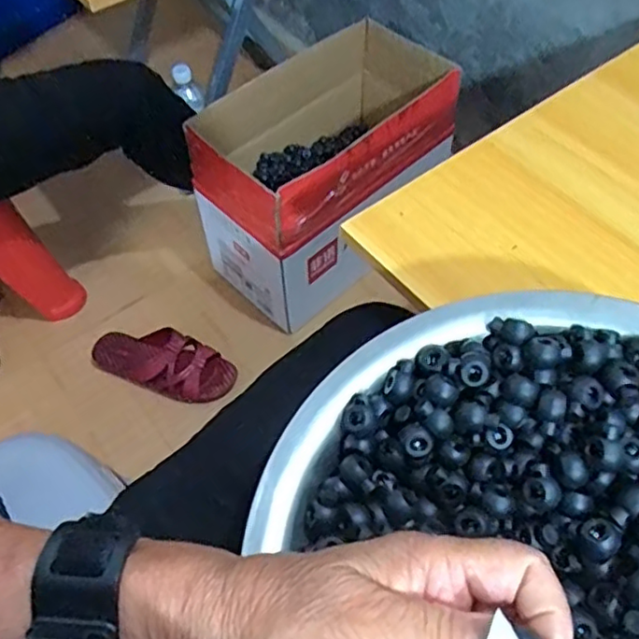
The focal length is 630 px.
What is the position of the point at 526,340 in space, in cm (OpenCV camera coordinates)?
(11.0, 1.1, 33.8)

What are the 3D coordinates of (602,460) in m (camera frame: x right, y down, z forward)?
(0.132, 0.066, 0.294)

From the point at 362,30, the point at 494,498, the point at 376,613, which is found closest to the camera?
the point at 376,613

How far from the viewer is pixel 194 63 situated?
1.613 m

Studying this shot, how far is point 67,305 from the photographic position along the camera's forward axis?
1.066 m

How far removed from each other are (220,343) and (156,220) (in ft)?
1.163

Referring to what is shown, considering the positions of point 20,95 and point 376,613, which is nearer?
point 376,613

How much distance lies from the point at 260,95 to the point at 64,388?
1.788 feet

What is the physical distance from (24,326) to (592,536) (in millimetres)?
1012

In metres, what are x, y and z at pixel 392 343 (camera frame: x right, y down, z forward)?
(0.042, 0.014, 0.364)

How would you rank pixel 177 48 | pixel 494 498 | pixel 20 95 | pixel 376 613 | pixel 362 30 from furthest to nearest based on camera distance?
pixel 177 48, pixel 362 30, pixel 20 95, pixel 494 498, pixel 376 613

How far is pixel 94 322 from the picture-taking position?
106.7cm

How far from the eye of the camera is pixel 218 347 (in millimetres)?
1040

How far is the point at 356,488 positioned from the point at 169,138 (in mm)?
742

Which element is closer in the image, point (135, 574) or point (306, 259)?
point (135, 574)

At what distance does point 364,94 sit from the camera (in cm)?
113.7

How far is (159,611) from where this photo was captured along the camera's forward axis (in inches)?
9.80

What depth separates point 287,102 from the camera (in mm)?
1032

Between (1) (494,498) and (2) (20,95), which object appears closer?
(1) (494,498)

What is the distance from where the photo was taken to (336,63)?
1.057 meters

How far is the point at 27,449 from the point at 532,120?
1.913 feet

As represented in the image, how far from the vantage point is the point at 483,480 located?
12.92 inches

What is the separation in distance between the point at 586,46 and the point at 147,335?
80.0 cm
